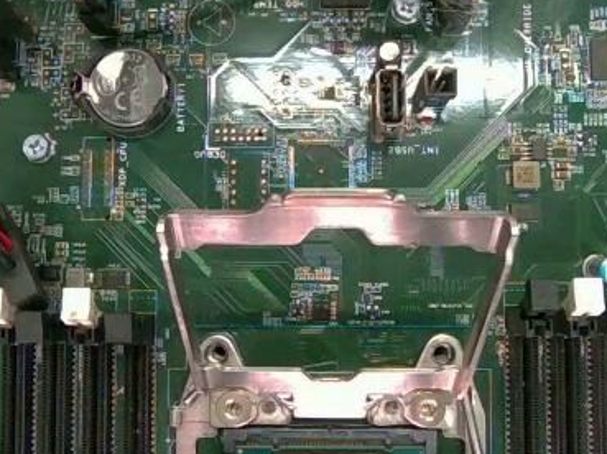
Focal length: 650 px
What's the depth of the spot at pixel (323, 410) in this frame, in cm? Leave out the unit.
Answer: 15.2
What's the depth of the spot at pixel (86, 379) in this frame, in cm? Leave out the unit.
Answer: 15.9
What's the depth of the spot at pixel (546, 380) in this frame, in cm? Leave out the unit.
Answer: 15.5
